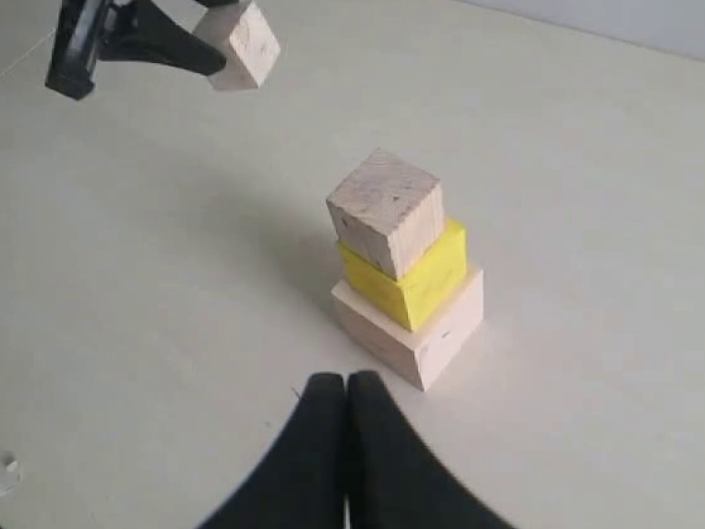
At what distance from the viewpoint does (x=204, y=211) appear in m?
0.644

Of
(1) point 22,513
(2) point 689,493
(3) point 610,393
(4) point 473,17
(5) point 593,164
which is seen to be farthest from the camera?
(4) point 473,17

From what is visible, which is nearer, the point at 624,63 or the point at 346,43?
the point at 624,63

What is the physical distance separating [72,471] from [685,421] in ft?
1.565

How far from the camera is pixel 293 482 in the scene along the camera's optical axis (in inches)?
3.16

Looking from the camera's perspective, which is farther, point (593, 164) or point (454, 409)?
point (593, 164)

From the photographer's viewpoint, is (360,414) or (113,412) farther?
(113,412)

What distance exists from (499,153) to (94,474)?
0.464 m

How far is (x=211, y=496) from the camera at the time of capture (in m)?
0.490

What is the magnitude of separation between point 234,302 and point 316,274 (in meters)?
0.081

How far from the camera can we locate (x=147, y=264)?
24.50 inches

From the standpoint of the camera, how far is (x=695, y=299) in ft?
1.630

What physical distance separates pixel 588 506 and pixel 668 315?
16.3 centimetres

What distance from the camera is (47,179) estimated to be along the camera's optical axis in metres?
0.714

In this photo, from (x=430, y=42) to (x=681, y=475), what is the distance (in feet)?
1.654

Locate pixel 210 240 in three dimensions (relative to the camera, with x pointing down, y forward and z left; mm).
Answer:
(-24, 622, 143)

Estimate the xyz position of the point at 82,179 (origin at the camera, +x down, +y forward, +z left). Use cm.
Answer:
(-9.6, 70.3, 30.7)

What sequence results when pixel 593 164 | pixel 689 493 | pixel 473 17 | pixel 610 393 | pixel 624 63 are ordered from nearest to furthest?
pixel 689 493 → pixel 610 393 → pixel 593 164 → pixel 624 63 → pixel 473 17

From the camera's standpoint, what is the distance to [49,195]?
0.701m

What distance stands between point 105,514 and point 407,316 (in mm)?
297

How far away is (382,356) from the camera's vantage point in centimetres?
50.2

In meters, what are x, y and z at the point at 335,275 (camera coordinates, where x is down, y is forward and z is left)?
(0.010, 0.572, 0.016)

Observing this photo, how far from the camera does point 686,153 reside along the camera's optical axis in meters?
0.570
